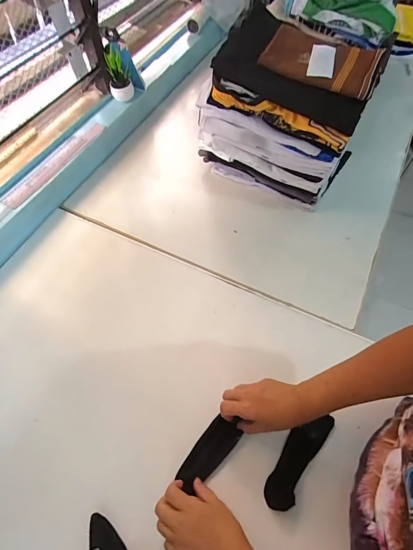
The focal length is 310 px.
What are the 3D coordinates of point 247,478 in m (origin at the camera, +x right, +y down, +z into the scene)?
(0.061, 0.301, 0.460)

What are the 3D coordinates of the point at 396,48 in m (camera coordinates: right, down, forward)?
(0.595, -0.710, 0.974)

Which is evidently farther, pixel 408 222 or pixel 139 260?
pixel 408 222

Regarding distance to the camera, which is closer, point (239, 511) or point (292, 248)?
point (239, 511)

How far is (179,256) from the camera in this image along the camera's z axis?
0.659 meters

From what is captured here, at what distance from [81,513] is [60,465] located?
0.242ft

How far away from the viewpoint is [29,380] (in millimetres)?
551

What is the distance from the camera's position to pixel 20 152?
73.0 cm

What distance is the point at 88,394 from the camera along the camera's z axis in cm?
53.6

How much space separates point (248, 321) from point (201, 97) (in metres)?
0.441

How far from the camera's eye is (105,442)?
50.1 centimetres

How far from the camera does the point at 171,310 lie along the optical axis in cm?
60.4

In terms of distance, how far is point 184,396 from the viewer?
54.6 centimetres

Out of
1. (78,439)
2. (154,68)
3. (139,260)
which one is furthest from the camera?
(154,68)

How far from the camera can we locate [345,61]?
51.3 centimetres

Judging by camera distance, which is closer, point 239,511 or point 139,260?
point 239,511

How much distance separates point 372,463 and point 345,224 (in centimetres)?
47.9

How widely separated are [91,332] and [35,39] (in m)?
0.688

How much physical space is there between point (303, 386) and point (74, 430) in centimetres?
36.8

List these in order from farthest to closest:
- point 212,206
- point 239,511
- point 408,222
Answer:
point 408,222, point 212,206, point 239,511

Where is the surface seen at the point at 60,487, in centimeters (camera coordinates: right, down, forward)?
(-21.5, 31.2, 45.6)

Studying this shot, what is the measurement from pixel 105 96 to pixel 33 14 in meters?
0.216

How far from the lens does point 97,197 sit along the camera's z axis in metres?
0.767
